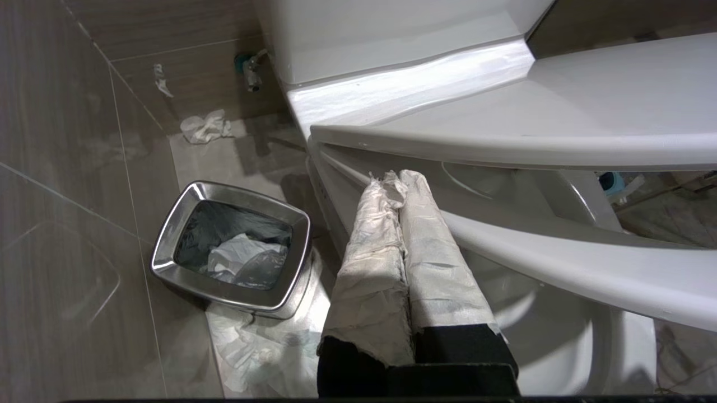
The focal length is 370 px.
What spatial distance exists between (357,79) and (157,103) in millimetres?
568

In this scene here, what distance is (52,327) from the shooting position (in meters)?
0.35

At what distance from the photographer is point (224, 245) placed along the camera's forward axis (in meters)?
0.69

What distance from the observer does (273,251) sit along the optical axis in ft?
2.23

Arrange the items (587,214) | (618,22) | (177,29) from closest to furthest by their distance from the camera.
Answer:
(587,214) < (177,29) < (618,22)

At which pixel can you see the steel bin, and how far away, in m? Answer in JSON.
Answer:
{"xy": [229, 246], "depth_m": 0.691}

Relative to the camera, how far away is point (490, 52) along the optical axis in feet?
1.84

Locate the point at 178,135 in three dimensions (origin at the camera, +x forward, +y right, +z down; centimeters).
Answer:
(94.6, -47.6, -17.8)

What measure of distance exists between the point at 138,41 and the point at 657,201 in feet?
4.46

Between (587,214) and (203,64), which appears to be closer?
(587,214)

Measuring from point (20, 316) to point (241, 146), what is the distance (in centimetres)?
68.7

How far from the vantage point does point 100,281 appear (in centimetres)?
46.2

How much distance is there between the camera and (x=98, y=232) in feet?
1.64

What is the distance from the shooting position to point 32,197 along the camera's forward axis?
387 mm

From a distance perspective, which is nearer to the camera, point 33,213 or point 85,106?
point 33,213

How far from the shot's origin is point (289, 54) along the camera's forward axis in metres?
0.46

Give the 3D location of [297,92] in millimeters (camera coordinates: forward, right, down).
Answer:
(523, -92, -161)

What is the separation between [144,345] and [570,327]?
623 millimetres
